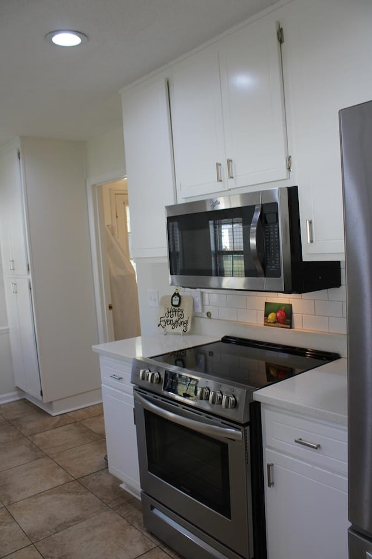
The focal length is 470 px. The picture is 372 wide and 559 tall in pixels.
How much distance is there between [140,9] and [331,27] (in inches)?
30.5

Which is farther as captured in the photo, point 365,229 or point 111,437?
point 111,437

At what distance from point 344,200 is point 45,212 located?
11.2 feet

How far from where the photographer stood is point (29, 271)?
162 inches

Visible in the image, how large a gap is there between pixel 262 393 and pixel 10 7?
1802 millimetres

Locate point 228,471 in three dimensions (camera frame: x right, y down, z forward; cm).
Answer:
(18, 80, 197)

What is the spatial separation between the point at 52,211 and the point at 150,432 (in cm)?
245

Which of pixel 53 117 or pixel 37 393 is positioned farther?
pixel 37 393

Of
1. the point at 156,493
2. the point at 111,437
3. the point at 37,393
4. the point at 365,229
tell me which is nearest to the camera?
the point at 365,229

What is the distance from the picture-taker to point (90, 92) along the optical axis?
9.66 feet

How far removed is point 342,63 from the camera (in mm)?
1775

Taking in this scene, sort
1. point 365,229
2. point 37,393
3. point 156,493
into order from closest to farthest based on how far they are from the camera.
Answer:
point 365,229, point 156,493, point 37,393

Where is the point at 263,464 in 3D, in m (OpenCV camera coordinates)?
(0.31, 0.74, 1.90)

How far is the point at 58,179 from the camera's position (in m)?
4.21

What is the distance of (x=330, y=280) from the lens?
2.18m

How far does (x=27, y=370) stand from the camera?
447 cm

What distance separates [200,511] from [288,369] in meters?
0.75

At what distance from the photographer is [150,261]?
292cm

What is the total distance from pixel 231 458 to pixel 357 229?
1.19 meters

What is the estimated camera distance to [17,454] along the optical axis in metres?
3.58

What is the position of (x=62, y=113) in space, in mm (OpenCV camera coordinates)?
(-886, -1186, 3385)

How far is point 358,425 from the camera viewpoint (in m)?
1.18

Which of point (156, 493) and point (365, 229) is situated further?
point (156, 493)
